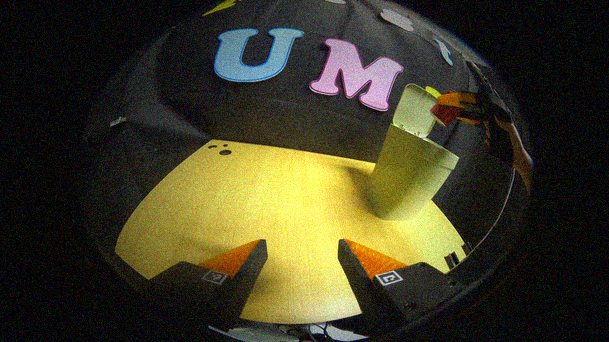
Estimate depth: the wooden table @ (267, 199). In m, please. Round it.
The wooden table @ (267, 199) sits about 0.40 m away.

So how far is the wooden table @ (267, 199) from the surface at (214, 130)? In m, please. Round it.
Somewhere around 0.47 m.

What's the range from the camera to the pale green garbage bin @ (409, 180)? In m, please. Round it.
0.32 m.

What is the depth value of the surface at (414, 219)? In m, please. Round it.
Its depth is about 0.43 m.

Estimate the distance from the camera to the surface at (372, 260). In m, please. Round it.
Maybe 0.10 m.

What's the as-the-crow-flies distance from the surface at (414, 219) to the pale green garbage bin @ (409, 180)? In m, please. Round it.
I get 0.24 m.

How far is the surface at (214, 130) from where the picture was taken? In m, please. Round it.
Its depth is about 0.58 m.

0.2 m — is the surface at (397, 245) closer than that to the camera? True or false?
false

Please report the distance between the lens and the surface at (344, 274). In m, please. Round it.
Looks like 0.24 m.

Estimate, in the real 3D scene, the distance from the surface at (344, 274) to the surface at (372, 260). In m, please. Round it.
Roughly 0.21 m in a straight line.

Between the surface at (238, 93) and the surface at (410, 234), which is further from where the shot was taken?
The surface at (238, 93), it's more distant.

